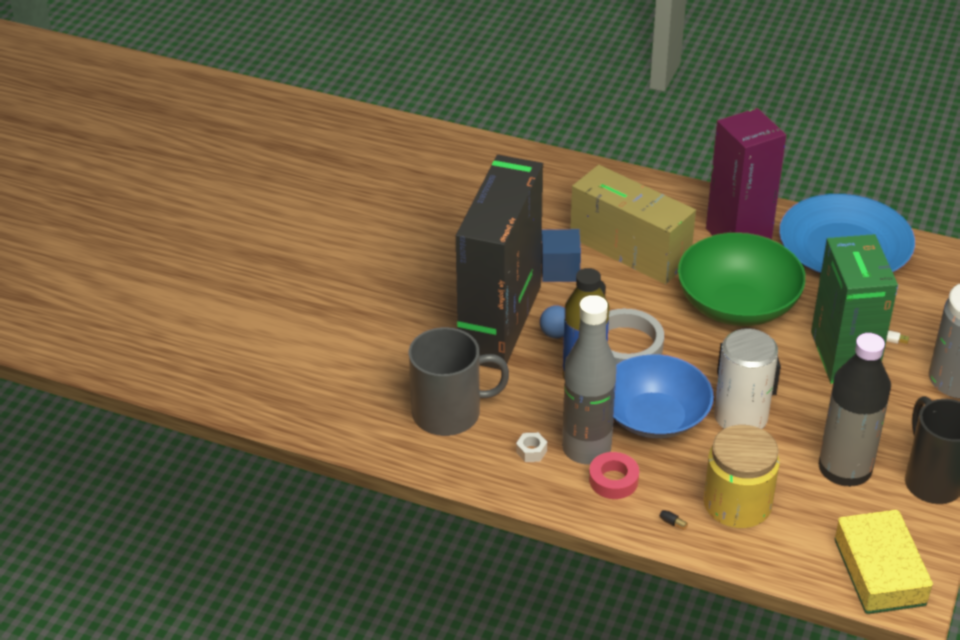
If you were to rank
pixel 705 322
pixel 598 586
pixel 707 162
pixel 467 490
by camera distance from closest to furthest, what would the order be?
pixel 467 490
pixel 705 322
pixel 598 586
pixel 707 162

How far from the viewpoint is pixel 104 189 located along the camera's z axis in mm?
2417

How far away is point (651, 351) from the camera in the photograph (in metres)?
2.120

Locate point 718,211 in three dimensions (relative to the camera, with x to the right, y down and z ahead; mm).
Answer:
(326, -149, 2287)

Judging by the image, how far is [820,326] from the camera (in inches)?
83.84

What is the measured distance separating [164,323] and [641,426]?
0.645 metres

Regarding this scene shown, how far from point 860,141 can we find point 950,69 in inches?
16.31

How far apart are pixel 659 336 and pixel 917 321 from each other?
1.144 feet

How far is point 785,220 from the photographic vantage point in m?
2.314

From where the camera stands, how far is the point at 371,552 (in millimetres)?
3098

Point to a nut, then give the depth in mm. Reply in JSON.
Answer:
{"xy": [528, 452], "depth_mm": 2002}

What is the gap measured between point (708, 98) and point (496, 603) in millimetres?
1665

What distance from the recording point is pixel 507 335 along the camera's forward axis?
2.106m

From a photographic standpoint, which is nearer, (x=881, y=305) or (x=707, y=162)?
(x=881, y=305)

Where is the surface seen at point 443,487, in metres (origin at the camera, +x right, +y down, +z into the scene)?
(-0.043, 0.199, 1.984)

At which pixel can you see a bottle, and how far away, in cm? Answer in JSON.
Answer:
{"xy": [855, 415], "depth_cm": 190.0}

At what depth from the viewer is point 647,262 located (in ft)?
7.379

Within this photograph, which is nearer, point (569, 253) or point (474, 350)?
point (474, 350)

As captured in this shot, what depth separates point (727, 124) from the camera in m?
2.205
